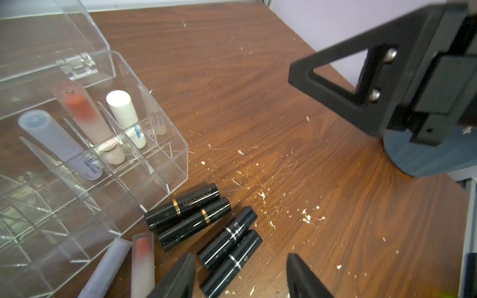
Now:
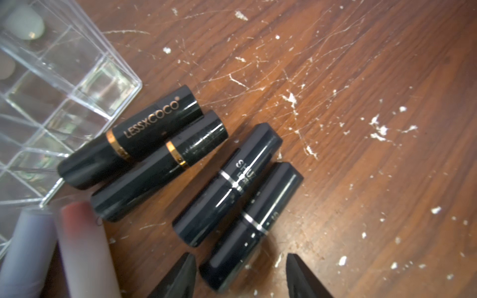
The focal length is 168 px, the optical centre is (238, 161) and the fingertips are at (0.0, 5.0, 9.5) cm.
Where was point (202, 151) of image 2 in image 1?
[218, 216]
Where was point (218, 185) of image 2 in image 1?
[224, 235]
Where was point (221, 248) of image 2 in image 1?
[215, 274]
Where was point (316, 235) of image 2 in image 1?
[274, 275]
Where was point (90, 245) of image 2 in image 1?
[149, 263]
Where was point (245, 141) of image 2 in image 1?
[239, 214]
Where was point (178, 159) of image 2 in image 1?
[206, 219]
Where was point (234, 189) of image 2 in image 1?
[232, 238]
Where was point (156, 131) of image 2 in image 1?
[197, 203]
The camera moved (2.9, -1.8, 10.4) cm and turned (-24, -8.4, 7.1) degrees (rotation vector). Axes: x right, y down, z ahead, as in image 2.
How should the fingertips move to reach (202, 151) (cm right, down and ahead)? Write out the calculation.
In image 1: (218, 216)
Lens distortion: small
With the camera's turn undone = (218, 216) rotated by (24, 8.4, -7.1) degrees = (246, 144)
Shift in x = 246 - 202 = 44 px
Pixels from centre = 246 - 238 = 8 px
Depth = (focal length * move right - pixels from centre * move ahead) / shift = (168 * 2.9 - 8 * 10.4) / 44 = (487.2 - 83.2) / 44 = 404 / 44 = 9.2 cm
Right of the camera = (x - centre x) * depth / focal length = (202 - 238) * 9.2 / 168 = -2.0 cm
Down from the camera = (y - centre y) * depth / focal length = (151 - 161) * 9.2 / 168 = -0.5 cm
Offset = (right, down, depth) - fingertips = (-2.0, -0.5, 9.2) - (0.0, 5.0, 9.5) = (-2.0, -5.5, -0.3) cm
Would the fingertips close on that exact spot? no
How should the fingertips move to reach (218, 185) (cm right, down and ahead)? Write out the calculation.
In image 1: (224, 235)
Lens distortion: small
With the camera's turn undone = (224, 235) rotated by (24, 8.4, -7.1) degrees = (253, 160)
Shift in x = 253 - 218 = 35 px
Pixels from centre = 253 - 238 = 15 px
Depth = (focal length * move right - pixels from centre * move ahead) / shift = (168 * 2.9 - 15 * 10.4) / 35 = (487.2 - 156) / 35 = 331.2 / 35 = 9.5 cm
Right of the camera = (x - centre x) * depth / focal length = (218 - 238) * 9.5 / 168 = -1.1 cm
Down from the camera = (y - centre y) * depth / focal length = (185 - 161) * 9.5 / 168 = 1.4 cm
Offset = (right, down, depth) - fingertips = (-1.1, 1.4, 9.5) - (0.0, 5.0, 9.5) = (-1.1, -3.6, 0.0) cm
Would the fingertips close on that exact spot? no
